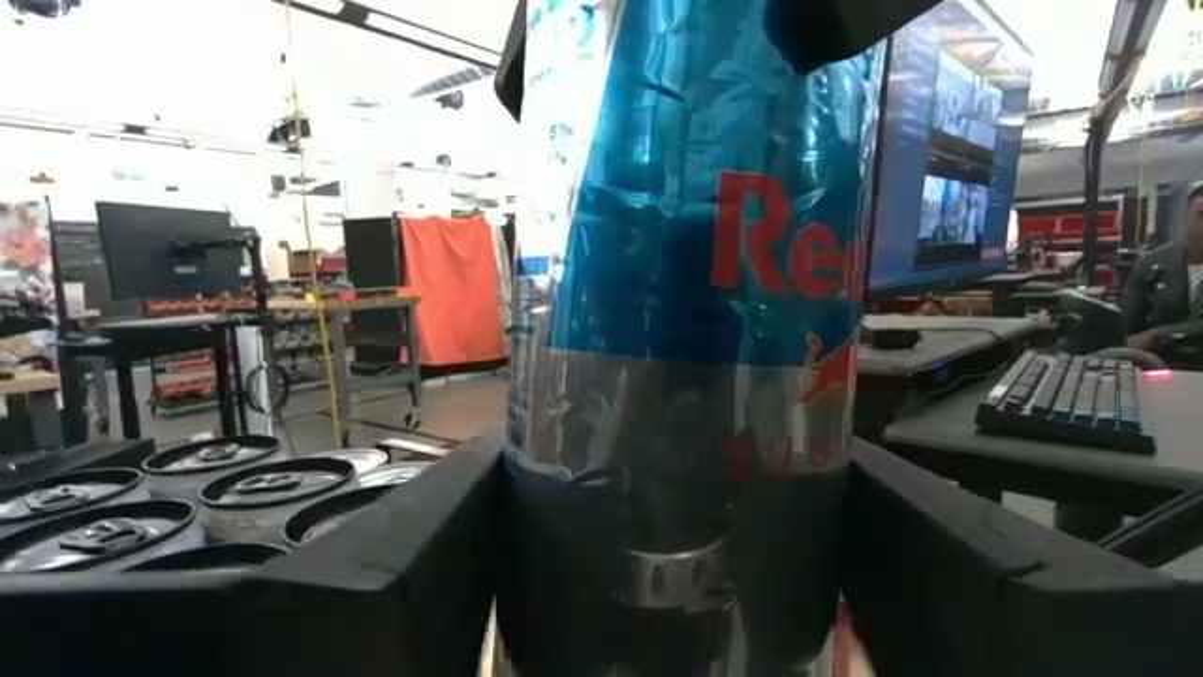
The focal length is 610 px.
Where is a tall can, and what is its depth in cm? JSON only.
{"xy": [690, 252], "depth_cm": 7.2}
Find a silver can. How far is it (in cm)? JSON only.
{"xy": [252, 497], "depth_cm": 22.4}
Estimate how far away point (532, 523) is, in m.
0.081
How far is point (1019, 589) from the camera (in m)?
0.058
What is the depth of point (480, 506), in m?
0.084
